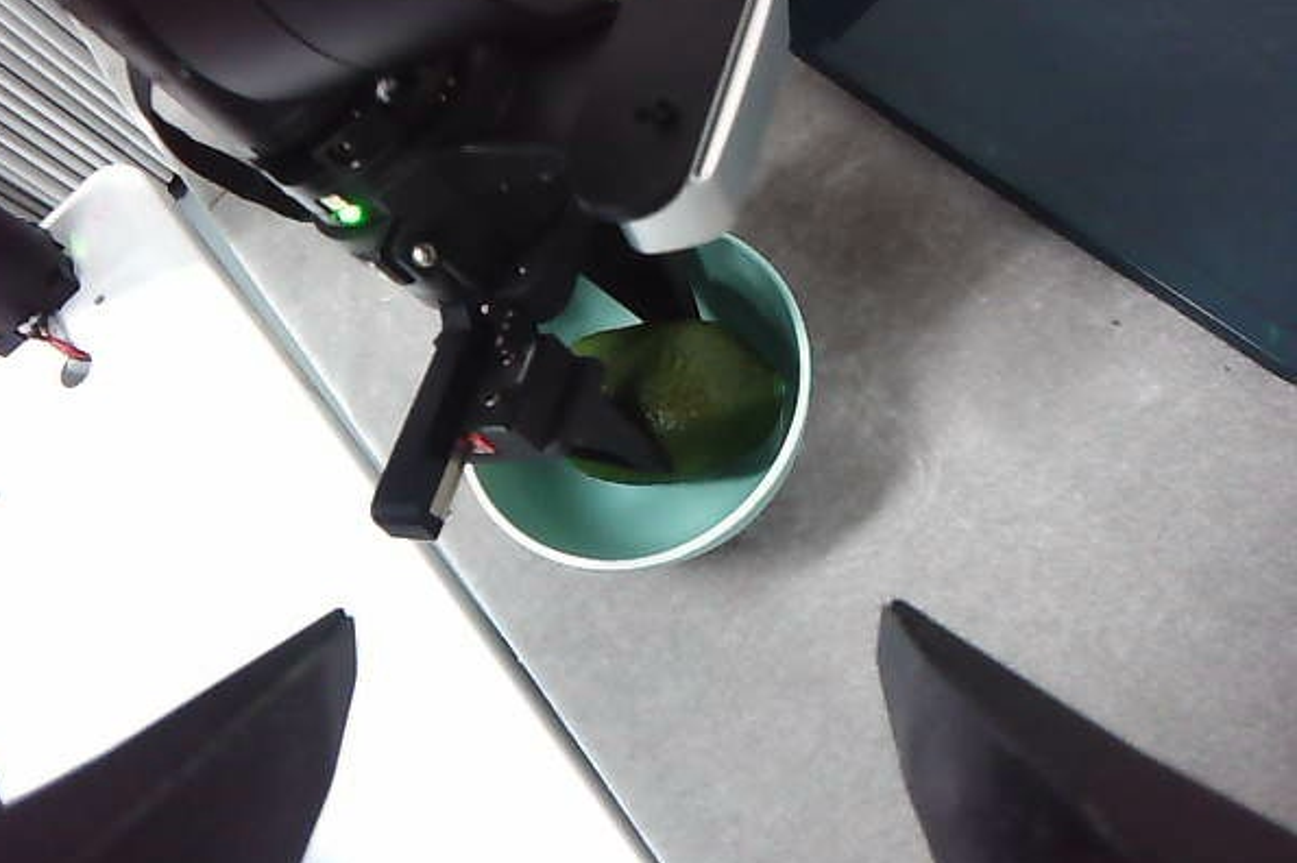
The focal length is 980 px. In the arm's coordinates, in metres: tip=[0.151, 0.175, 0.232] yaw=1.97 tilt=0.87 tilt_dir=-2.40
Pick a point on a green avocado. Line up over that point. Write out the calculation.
Green avocado: at (683, 375)
Going straight down, the gripper lands at: (871, 767)
Gap right in the image ≈ -0.036 m
Gap up in the image ≈ 0.110 m
Image right, in the arm's axes = (cos(yaw), sin(yaw)) = (cos(1.97), sin(1.97)) = (-0.389, 0.921)
Image up, in the arm's axes = (-sin(yaw), cos(yaw)) = (-0.921, -0.389)
Move = gap right × image right + gap up × image up = -0.036 × (-0.389, 0.921) + 0.110 × (-0.921, -0.389) = (-0.087, -0.076) m
Goal = tip + move = (0.151, 0.175) + (-0.087, -0.076) = (0.064, 0.099) m
Length of the move = √((-0.087)² + (-0.076)²) = 0.116 m
Lined up to begin with (within 0.02 m)? 0.116 ≥ 0.02, so no
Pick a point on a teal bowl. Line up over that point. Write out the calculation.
Teal bowl: at (583, 521)
Going straight down, the gripper lands at: (871, 767)
Gap right in the image ≈ -0.085 m
Gap up in the image ≈ 0.079 m
Image right, in the arm's axes = (cos(yaw), sin(yaw)) = (cos(1.97), sin(1.97)) = (-0.389, 0.921)
Image up, in the arm's axes = (-sin(yaw), cos(yaw)) = (-0.921, -0.389)
Move = gap right × image right + gap up × image up = -0.085 × (-0.389, 0.921) + 0.079 × (-0.921, -0.389) = (-0.040, -0.109) m
Goal = tip + move = (0.151, 0.175) + (-0.040, -0.109) = (0.111, 0.066) m
Length of the move = √((-0.040)² + (-0.109)²) = 0.116 m
Lined up to begin with (within 0.02 m)? 0.116 ≥ 0.02, so no
